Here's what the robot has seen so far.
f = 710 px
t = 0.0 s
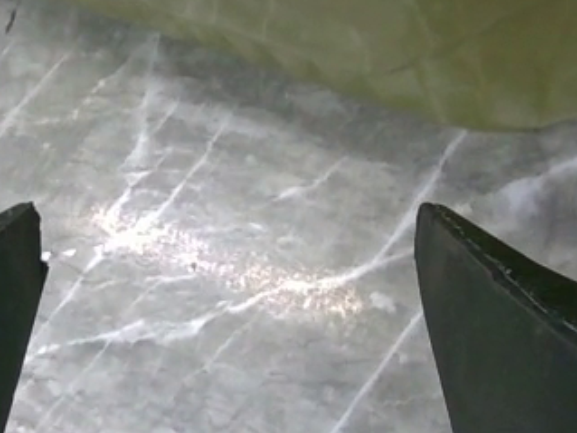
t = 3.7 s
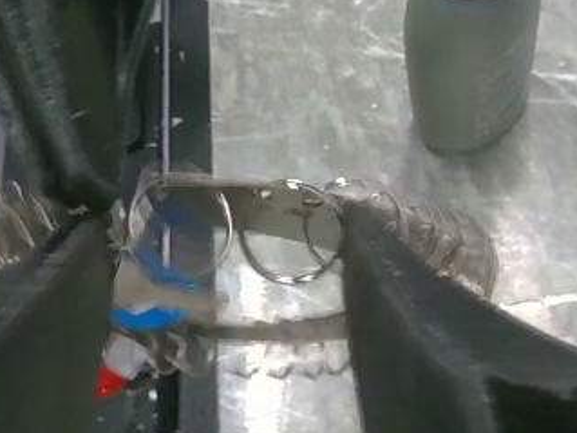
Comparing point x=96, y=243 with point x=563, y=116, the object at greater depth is point x=563, y=116.
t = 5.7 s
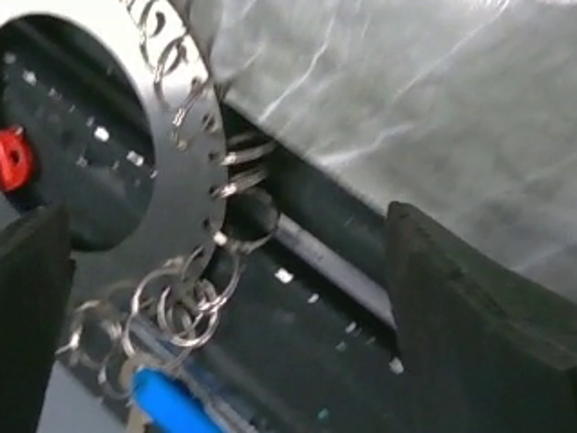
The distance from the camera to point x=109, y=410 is 0.293 m.
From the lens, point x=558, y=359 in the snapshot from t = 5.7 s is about 0.074 m away.
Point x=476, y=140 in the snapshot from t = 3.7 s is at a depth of 0.444 m.
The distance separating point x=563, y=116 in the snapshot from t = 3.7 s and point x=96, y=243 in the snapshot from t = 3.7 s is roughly 0.397 m.
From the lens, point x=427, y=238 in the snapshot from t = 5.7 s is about 0.123 m away.
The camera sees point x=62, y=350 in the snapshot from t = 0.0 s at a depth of 0.268 m.
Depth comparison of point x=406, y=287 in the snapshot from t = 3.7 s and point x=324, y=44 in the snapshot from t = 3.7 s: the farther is point x=324, y=44 in the snapshot from t = 3.7 s.
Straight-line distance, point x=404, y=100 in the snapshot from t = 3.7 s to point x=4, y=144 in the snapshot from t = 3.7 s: 0.306 m.
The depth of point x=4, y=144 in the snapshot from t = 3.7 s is 0.541 m.
